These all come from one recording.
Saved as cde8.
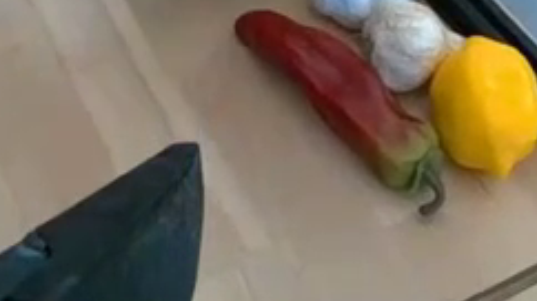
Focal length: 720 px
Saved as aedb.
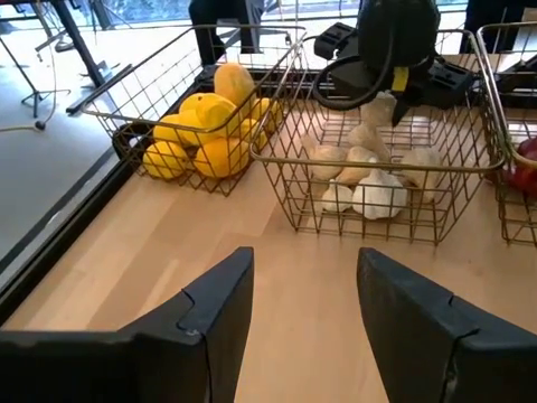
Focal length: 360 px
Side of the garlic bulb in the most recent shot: right.
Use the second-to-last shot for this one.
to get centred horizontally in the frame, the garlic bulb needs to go left.
